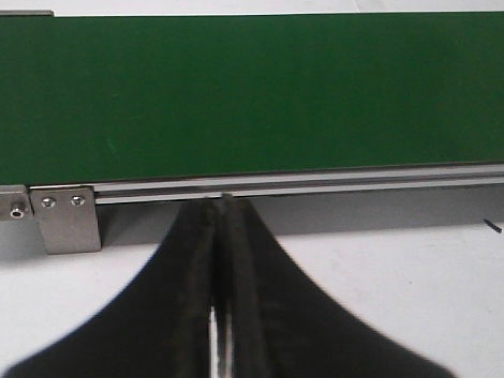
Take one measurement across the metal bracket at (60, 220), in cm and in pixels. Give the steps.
Physical size ≈ 3.3 cm
Edges: (38, 222), (97, 217)
Apparent size = √((97 - 38)² + (222 - 217)²) = 59 px
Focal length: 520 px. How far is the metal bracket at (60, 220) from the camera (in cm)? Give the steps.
Depth = focal length · physical size / apparent size = 520 · 3.3 / 59 = 29.1 cm
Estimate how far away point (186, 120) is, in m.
0.33
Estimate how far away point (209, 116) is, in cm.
32.9
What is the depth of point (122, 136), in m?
0.31
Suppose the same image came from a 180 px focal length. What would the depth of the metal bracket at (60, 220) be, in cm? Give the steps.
Depth = focal length · physical size / apparent size = 180 · 3.3 / 59 = 10.1 cm
